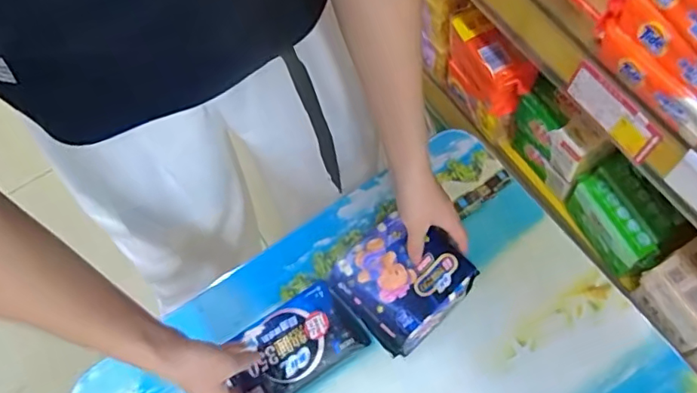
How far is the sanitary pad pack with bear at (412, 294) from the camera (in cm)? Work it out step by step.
Endpoints: (359, 319), (450, 235)
Actual size ≈ 13.4 cm
Size in the image = √((450 - 359)² + (319 - 235)²) = 124 px
Focal length ≈ 530 px
Depth = focal length · actual size / size in the image = 530 · 13.4 / 124 = 57.3 cm
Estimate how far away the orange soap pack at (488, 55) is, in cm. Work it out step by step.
Endpoints: (451, 18), (529, 90)
Actual size ≈ 13.2 cm
Size in the image = √((529 - 451)² + (90 - 18)²) = 106 px
Depth = focal length · actual size / size in the image = 530 · 13.2 / 106 = 66.0 cm
